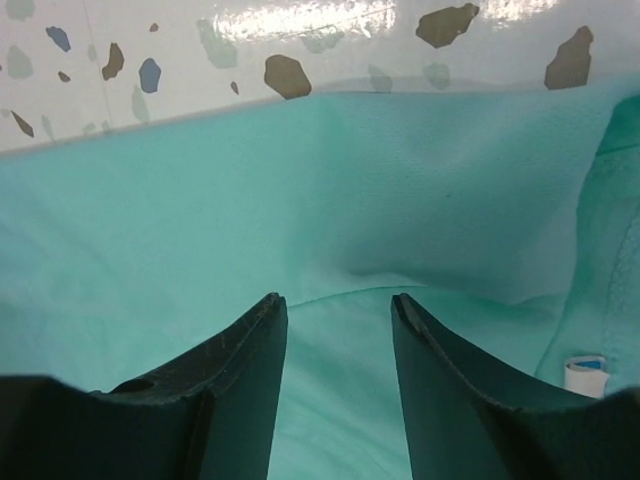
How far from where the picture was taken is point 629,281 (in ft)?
0.462

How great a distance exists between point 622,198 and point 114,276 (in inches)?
10.05

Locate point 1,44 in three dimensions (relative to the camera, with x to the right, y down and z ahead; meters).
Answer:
(-0.165, -0.101, 0.239)

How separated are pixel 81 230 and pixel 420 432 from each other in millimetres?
236

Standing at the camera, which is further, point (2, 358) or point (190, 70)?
point (2, 358)

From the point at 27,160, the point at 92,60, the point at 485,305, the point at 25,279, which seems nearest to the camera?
the point at 485,305

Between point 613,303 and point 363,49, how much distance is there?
122 mm

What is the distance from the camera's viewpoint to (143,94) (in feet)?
0.681

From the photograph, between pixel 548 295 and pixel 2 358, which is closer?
pixel 548 295

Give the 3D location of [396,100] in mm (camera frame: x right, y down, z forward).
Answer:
(26, -48, 154)

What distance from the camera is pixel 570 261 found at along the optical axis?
145 mm

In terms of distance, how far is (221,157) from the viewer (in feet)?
0.649

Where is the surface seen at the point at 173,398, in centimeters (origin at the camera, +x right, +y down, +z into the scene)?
(-2.0, 2.2, 6.1)

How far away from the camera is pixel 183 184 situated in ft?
0.703

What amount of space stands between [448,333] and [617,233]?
0.251ft

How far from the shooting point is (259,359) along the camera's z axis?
0.102 meters

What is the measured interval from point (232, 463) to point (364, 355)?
126 mm

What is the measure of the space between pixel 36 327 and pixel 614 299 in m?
0.371

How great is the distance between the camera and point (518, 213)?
5.73 inches

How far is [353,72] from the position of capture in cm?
15.9

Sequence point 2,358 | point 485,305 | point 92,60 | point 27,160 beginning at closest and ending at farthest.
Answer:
point 485,305, point 92,60, point 27,160, point 2,358

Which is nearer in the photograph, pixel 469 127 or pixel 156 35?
pixel 469 127

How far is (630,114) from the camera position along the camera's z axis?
0.124 metres
